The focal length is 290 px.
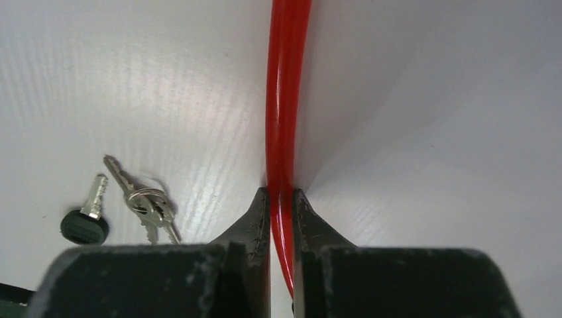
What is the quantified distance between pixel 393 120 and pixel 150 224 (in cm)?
14.8

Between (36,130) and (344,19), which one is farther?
(36,130)

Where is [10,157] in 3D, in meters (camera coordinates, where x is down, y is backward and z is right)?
(-0.001, -0.150, -0.145)

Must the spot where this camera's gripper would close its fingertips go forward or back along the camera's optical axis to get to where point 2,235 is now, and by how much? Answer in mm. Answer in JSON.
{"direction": "forward", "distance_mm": 43}

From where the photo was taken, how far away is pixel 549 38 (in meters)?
0.099

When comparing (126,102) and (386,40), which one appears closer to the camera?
(386,40)

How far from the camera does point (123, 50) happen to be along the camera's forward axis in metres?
0.112

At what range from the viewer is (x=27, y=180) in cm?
15.9

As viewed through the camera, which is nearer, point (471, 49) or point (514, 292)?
point (471, 49)

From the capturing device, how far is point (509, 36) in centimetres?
10.0

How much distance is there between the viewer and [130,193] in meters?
0.155

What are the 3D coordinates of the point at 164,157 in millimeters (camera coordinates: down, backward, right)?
(-1, -142, -60)

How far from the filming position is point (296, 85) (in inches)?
4.40

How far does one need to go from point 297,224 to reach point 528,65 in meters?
0.104

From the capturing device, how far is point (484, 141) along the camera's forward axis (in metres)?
0.125

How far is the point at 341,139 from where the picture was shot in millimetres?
130

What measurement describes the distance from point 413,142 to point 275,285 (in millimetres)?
139

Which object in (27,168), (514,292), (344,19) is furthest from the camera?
(514,292)

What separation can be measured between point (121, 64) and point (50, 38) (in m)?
0.028

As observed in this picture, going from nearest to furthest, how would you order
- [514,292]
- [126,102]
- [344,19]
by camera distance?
[344,19] → [126,102] → [514,292]

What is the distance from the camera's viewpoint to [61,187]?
0.528 ft

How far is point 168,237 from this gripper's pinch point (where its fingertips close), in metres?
0.085

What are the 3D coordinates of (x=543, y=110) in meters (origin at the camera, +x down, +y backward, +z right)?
(-0.020, -0.115, 0.106)

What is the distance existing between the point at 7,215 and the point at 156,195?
4.31 inches

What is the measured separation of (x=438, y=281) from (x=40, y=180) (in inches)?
7.86

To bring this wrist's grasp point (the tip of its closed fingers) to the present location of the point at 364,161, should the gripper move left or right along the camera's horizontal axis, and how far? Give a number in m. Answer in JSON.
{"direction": "right", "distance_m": 0.039}

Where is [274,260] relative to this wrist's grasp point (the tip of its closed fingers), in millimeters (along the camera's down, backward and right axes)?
(48, -35, -5)
